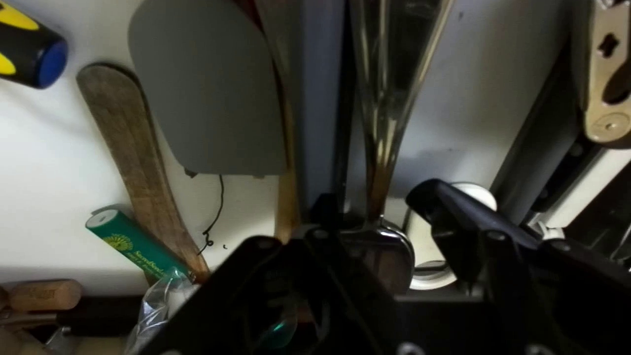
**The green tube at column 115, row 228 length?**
Approx. 58 millimeters.

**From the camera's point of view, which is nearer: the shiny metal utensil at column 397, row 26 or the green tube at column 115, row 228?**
The shiny metal utensil.

